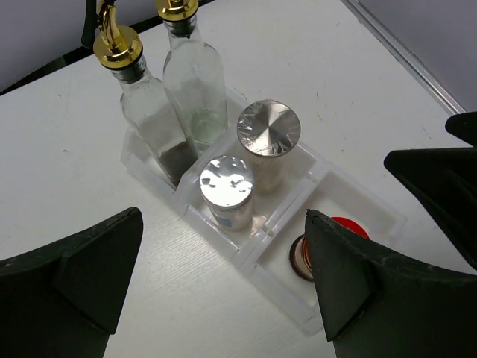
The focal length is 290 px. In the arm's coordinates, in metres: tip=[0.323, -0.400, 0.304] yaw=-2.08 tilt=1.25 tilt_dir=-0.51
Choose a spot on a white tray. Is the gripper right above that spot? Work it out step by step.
White tray: at (224, 243)
Where the gripper would land: (230, 266)
Gap right in the picture ≈ -0.008 m
Gap up in the picture ≈ 0.025 m
Picture right, in the arm's axes = (cos(yaw), sin(yaw)) = (cos(-2.08), sin(-2.08)) = (-0.487, -0.873)
Picture up, in the arm's axes = (-sin(yaw), cos(yaw)) = (0.873, -0.487)
Move = gap right * picture right + gap up * picture up = -0.008 * (-0.487, -0.873) + 0.025 * (0.873, -0.487) = (0.026, -0.005) m
Target = tip + move = (0.323, -0.400) + (0.026, -0.005) = (0.349, -0.405) m
Distance to move = sqrt(0.026^2 + (-0.005)^2) = 0.026 m
Lined up (within 0.02 m)? 0.026 >= 0.02, so no
